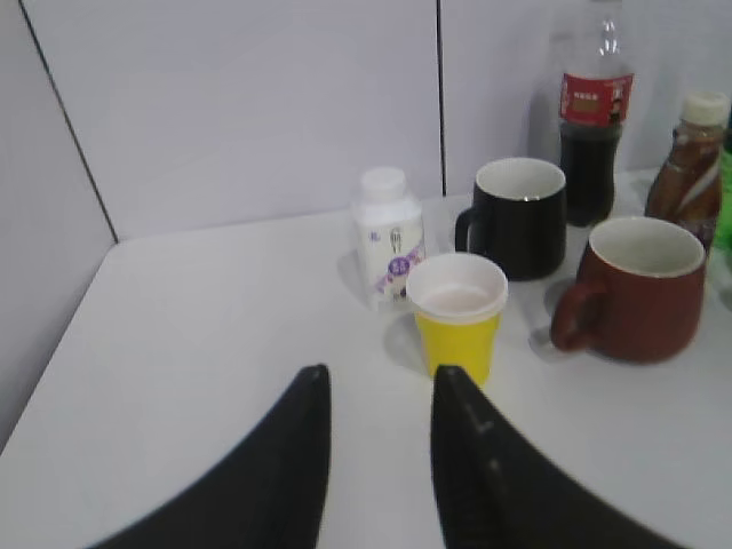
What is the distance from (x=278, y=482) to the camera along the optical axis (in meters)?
0.07

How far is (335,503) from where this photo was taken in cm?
35.7

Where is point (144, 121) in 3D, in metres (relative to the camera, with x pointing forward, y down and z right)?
(0.594, -0.140, -0.232)

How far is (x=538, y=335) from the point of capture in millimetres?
466

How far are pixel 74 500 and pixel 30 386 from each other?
0.541ft

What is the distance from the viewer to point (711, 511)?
12.88 inches

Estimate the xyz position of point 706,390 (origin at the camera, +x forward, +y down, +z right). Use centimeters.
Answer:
(40.1, 9.5, 24.0)

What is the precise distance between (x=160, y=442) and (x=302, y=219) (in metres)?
0.32

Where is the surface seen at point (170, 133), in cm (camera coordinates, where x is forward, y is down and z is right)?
(60.4, -13.1, -20.8)

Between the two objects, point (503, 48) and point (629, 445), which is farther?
point (503, 48)

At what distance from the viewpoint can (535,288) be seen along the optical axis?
51.8cm

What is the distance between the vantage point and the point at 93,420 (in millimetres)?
438

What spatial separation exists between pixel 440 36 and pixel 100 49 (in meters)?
0.34

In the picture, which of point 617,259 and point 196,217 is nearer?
point 617,259

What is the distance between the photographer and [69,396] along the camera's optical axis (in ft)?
1.52

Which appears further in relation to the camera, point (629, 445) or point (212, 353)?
point (212, 353)

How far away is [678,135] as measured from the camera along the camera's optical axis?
457 mm

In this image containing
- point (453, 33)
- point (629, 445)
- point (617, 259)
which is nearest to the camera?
point (629, 445)

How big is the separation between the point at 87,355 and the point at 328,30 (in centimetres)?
38.1

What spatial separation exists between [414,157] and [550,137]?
0.16 metres

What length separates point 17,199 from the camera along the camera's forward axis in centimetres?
49.8

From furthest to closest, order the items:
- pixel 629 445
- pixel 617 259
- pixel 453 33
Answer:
1. pixel 453 33
2. pixel 617 259
3. pixel 629 445

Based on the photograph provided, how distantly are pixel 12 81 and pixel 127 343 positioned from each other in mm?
253
